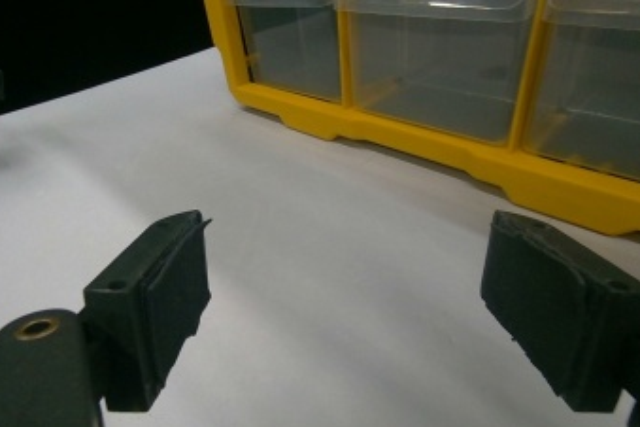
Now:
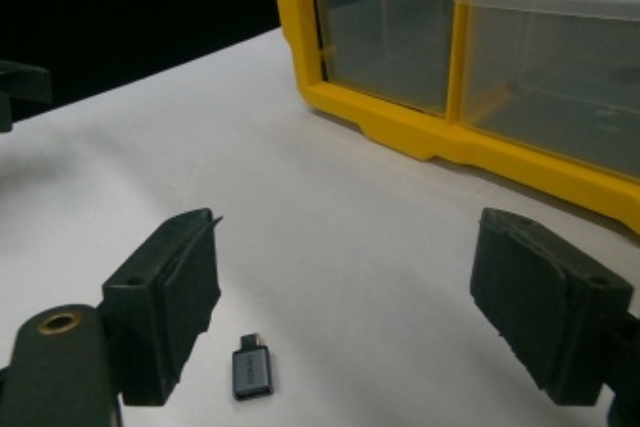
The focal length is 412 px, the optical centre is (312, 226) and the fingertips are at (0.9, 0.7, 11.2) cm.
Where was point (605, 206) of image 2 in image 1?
[453, 160]
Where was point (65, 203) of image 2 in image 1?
[18, 185]
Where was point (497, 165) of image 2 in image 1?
[381, 137]
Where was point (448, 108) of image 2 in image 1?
[343, 96]
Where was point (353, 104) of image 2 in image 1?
[274, 98]
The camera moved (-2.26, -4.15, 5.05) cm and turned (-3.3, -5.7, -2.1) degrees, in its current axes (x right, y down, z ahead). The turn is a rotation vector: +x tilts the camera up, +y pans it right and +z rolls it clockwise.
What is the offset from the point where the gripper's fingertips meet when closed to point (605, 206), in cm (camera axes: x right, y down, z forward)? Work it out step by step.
Same point in image 1: (453, 160)
Lens distortion: small
With the camera's turn undone = (453, 160) rotated by (3.3, 5.7, 2.1) degrees = (505, 138)
Parallax in x = 505 − 605 = -100 px
Pixels from centre = 505 − 312 = 193 px
Depth = (focal length × move right − pixels from centre × move ahead) ÷ parallax = (412 × (-2.26) − 193 × 5.05) ÷ (-100) = (-931.12 − 974.65) ÷ (-100) = -1905.77 ÷ (-100) = 19.1 cm
Right of the camera = (x − centre x) × depth ÷ focal length = (605 − 312) × 19.1 ÷ 412 = 13.6 cm
Down from the camera = (y − centre y) × depth ÷ focal length = (206 − 226) × 19.1 ÷ 412 = -0.9 cm
From the fingertips = (right, down, depth) − fingertips = (13.6, -0.9, 19.1) − (0.9, 0.7, 11.2) = (12.7, -1.6, 7.9) cm
Between the fingers? no
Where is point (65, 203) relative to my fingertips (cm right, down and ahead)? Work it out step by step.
Same point in image 1: (18, 185)
Lens distortion: small
With the camera's turn undone = (18, 185) rotated by (3.3, 5.7, 2.1) degrees = (76, 155)
Parallax in y = 155 − 203 = -48 px
Pixels from centre = 155 − 226 = -71 px
Depth = (focal length × move down − pixels from centre × move ahead) ÷ parallax = (412 × (-4.15) − (-71) × 5.05) ÷ (-48) = (-1709.8 − (-358.55)) ÷ (-48) = -1351.25 ÷ (-48) = 28.2 cm
Right of the camera ≈ -17.1 cm
Down from the camera ≈ -1.6 cm
From the fingertips = (right, down, depth) − fingertips = (-17.1, -1.6, 28.2) − (0.9, 0.7, 11.2) = (-18.0, -2.3, 17.0) cm
Between the fingers? no
